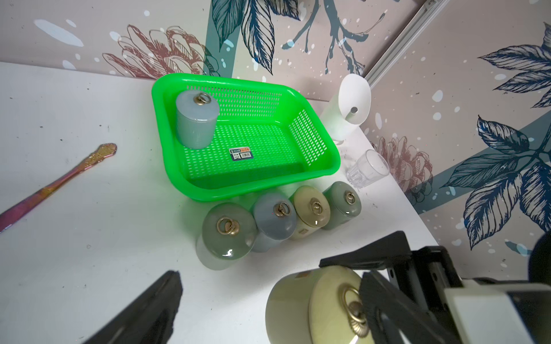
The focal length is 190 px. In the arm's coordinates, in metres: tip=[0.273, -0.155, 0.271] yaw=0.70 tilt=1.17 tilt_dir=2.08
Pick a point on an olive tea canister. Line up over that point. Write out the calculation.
Olive tea canister: pixel (226, 239)
Going straight down, the gripper lands at: (199, 312)
Gap right in the image: about 0.007 m
Gap up in the image: about 0.072 m
Image right, in the arm's axes = (cos(yaw), sin(yaw)) = (cos(0.70), sin(0.70)) = (0.765, 0.644)
Image up, in the arm's axes = (-sin(yaw), cos(yaw)) = (-0.644, 0.765)
Move = gap right * image right + gap up * image up = 0.007 * (0.765, 0.644) + 0.072 * (-0.644, 0.765) = (-0.041, 0.060) m
Target = tip + move = (0.273, -0.155) + (-0.041, 0.060) = (0.232, -0.095) m
Distance to move = sqrt((-0.041)^2 + 0.060^2) = 0.073 m
Lined up before the move (within 0.02 m)? 0.073 >= 0.02, so no
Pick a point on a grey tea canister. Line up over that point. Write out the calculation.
Grey tea canister: pixel (198, 108)
Going straight down, the gripper lands at: (199, 312)
Gap right in the image: about -0.079 m
Gap up in the image: about 0.287 m
Image right, in the arm's axes = (cos(yaw), sin(yaw)) = (cos(0.70), sin(0.70)) = (0.765, 0.644)
Image up, in the arm's axes = (-sin(yaw), cos(yaw)) = (-0.644, 0.765)
Move = gap right * image right + gap up * image up = -0.079 * (0.765, 0.644) + 0.287 * (-0.644, 0.765) = (-0.245, 0.169) m
Target = tip + move = (0.273, -0.155) + (-0.245, 0.169) = (0.028, 0.014) m
Distance to move = sqrt((-0.245)^2 + 0.169^2) = 0.298 m
Lined up before the move (within 0.02 m)? 0.298 >= 0.02, so no
